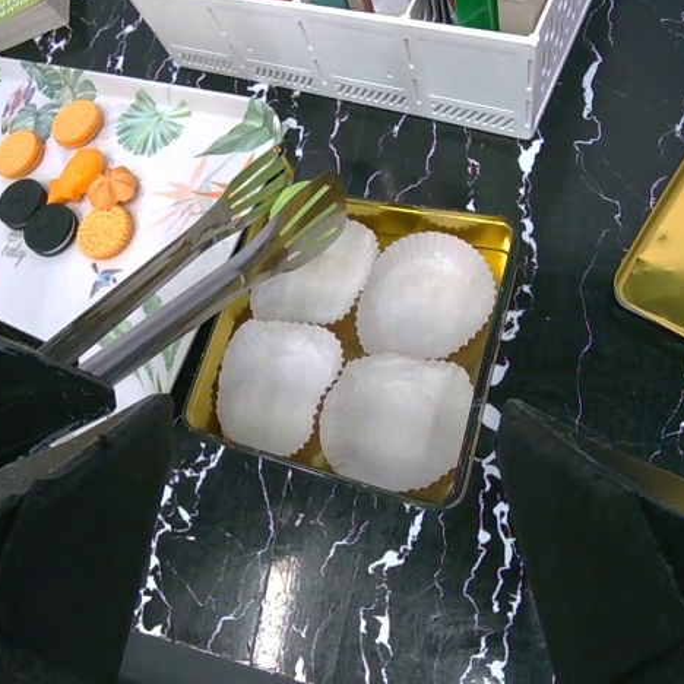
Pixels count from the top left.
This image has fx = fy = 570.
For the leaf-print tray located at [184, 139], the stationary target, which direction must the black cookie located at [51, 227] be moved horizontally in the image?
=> right
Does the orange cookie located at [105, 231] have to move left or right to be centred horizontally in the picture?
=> right
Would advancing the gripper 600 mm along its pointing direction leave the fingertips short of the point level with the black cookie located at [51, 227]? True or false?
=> false
